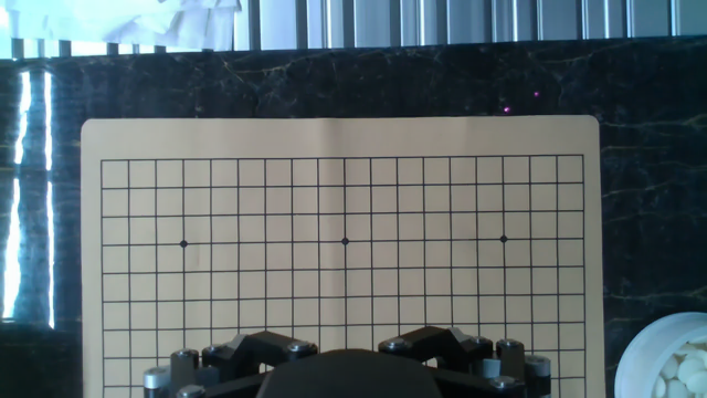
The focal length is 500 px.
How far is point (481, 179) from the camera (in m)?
0.43
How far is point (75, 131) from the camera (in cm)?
42.1
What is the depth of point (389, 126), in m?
0.43
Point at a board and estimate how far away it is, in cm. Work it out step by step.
Location: (330, 139)
Endpoints: (83, 260), (600, 256)
Size in pixels = √((600 - 83)² + (260 - 256)²) = 517 px
Actual size ≈ 43.8 cm
Distance from the camera = focal length · actual size / size in pixels = 500 · 43.8 / 517 = 42.4 cm
